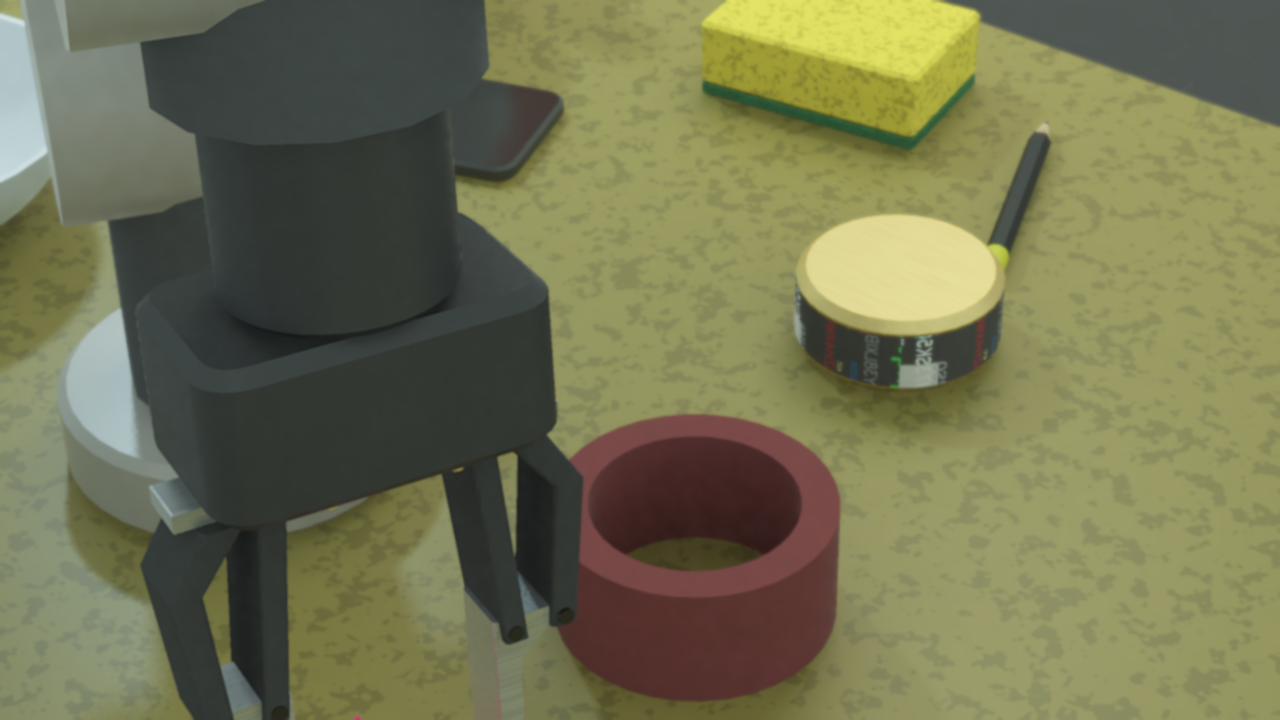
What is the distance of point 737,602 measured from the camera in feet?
2.977

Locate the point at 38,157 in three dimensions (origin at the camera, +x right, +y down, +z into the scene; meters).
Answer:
(-0.254, -0.085, 1.126)

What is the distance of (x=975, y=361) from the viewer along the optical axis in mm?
1077

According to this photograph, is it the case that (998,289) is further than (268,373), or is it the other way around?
(998,289)

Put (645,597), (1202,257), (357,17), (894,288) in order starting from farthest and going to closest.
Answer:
(1202,257) > (894,288) > (645,597) > (357,17)

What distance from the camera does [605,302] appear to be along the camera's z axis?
1131 mm

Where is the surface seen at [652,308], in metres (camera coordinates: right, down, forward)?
(0.005, -0.022, 1.127)

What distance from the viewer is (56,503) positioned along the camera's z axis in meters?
1.026

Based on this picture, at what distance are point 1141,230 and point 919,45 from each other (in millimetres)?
139

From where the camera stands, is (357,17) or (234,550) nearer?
(357,17)

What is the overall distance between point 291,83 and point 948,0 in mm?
2742

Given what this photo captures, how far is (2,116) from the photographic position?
122.5 centimetres

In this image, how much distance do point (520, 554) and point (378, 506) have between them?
301mm

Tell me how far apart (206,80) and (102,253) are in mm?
592

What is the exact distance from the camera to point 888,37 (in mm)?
1235

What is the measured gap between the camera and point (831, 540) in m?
0.929

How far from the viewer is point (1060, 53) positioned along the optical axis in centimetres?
129.8
